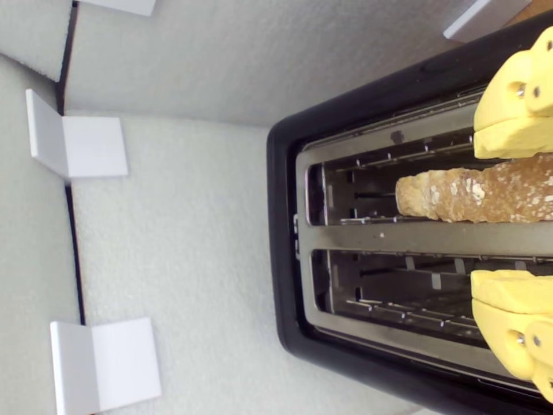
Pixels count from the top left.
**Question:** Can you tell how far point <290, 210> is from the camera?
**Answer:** approx. 404 mm

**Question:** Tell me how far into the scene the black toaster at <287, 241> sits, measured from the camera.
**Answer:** approx. 406 mm

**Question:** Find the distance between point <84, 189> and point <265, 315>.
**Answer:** approx. 244 mm

